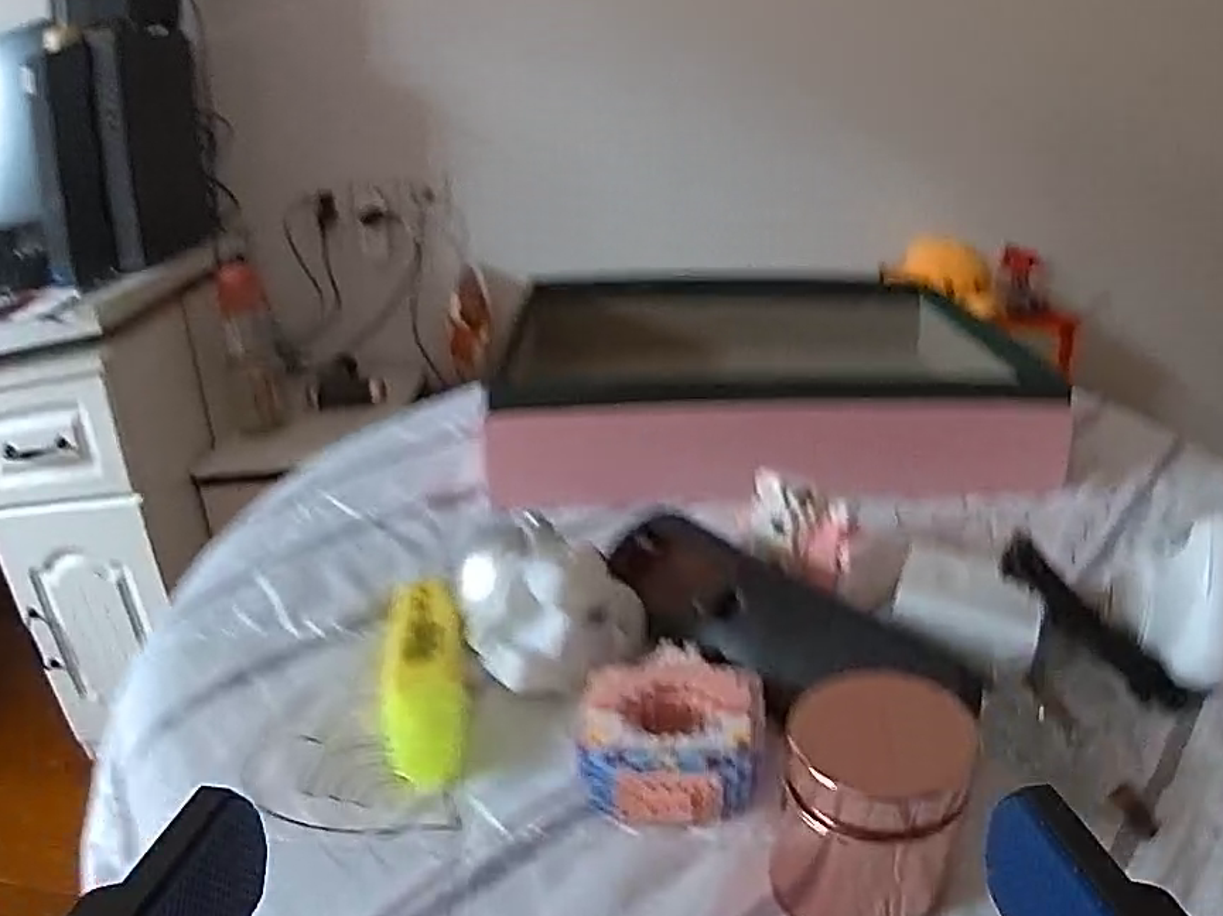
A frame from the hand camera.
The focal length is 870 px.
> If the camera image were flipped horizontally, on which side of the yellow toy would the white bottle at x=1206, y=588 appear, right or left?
left
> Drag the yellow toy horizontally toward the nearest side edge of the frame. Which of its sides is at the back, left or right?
right
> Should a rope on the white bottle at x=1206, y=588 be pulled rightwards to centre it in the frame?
no
